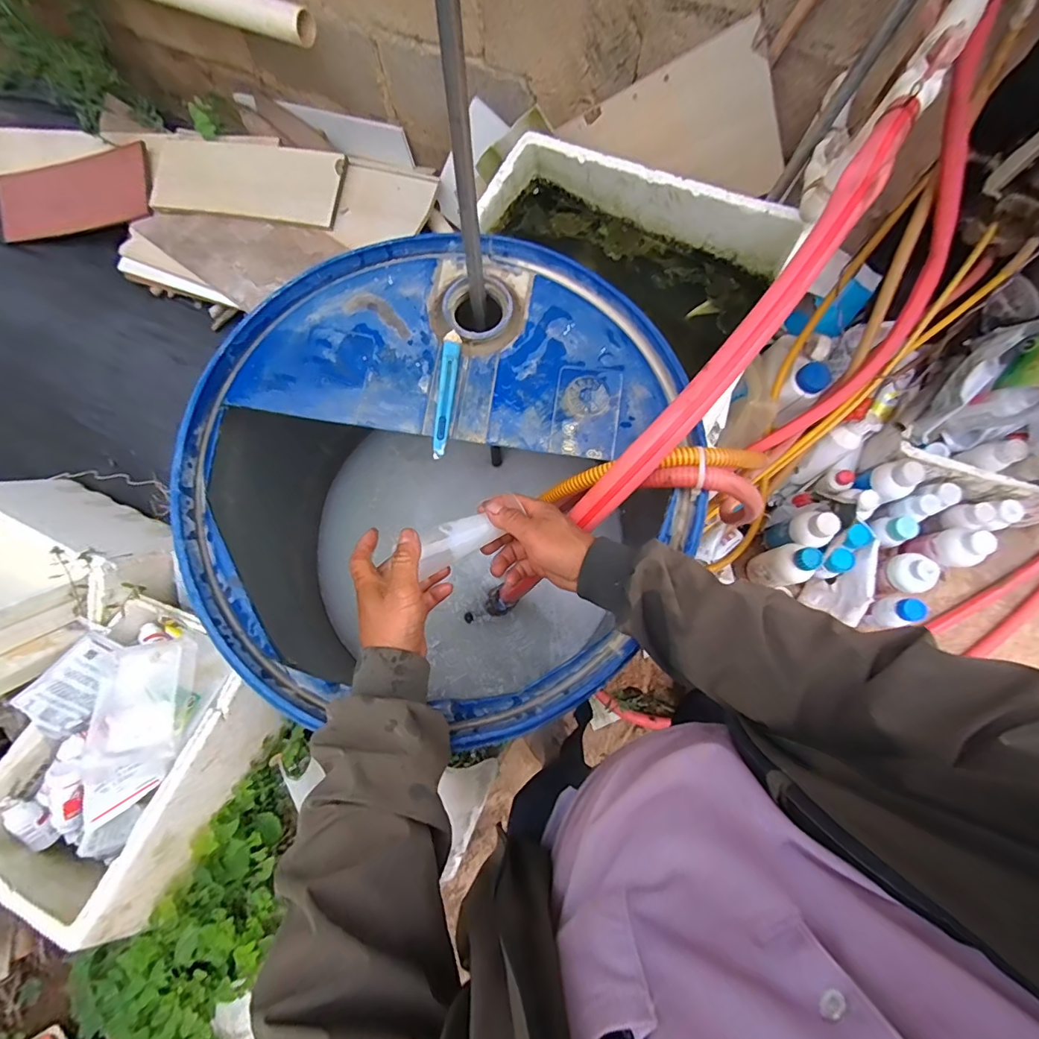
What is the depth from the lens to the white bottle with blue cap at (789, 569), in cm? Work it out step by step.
Edges: (746, 574), (823, 557)
True size across the line of sight: about 19.2 cm
Apparent size = sqrt((823 - 746)^2 + (574 - 557)^2) = 79 px
Focal length: about 480 px
Depth = focal length * true size / apparent size = 480 * 19.2 / 79 = 116.7 cm
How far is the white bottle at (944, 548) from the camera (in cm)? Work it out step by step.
Edges: (903, 551), (997, 546)
True size across the line of sight: about 21.7 cm
Apparent size = sqrt((997 - 903)^2 + (551 - 546)^2) = 94 px
Depth = focal length * true size / apparent size = 480 * 21.7 / 94 = 110.8 cm
